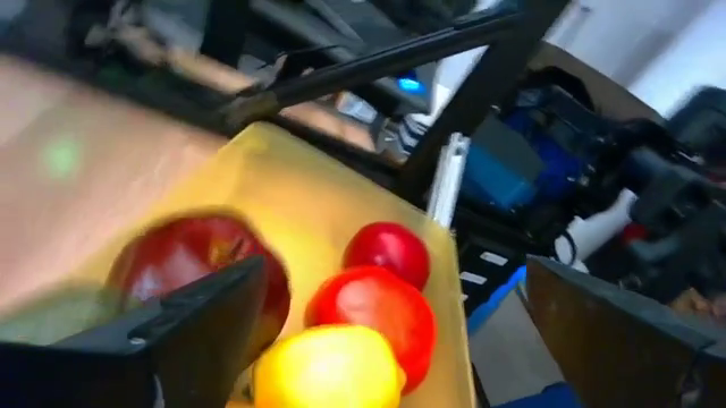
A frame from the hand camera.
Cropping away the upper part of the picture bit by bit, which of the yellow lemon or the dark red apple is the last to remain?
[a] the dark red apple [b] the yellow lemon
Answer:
b
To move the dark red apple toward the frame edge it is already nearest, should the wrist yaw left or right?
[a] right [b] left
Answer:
a
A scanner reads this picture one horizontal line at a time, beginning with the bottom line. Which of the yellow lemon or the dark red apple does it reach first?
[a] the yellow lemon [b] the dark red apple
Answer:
a
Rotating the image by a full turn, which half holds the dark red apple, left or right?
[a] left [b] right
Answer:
a
